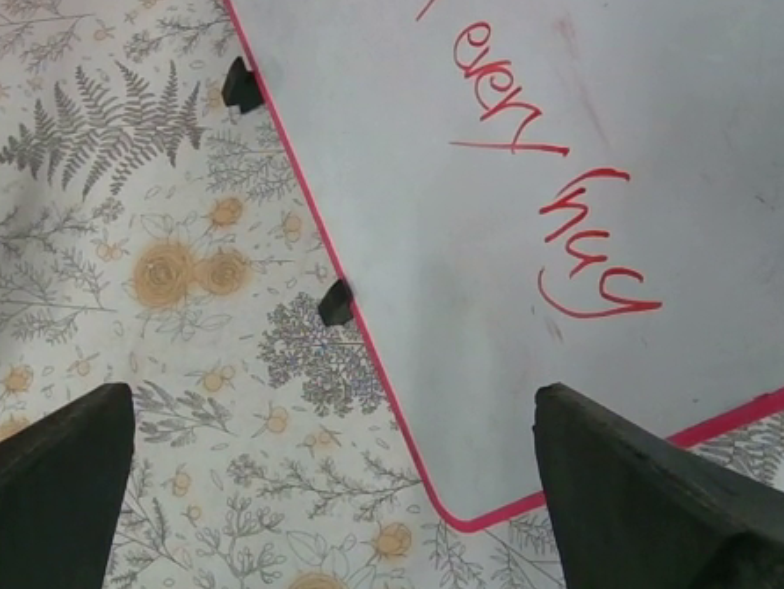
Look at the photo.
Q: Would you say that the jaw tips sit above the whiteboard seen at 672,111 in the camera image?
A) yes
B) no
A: B)
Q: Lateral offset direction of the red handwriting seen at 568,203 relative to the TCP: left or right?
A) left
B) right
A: B)
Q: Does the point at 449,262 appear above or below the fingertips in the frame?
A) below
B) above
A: B)
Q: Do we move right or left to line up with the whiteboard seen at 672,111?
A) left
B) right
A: B)
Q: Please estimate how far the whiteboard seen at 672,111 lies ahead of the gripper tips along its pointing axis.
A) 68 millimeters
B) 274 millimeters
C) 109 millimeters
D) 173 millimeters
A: C)
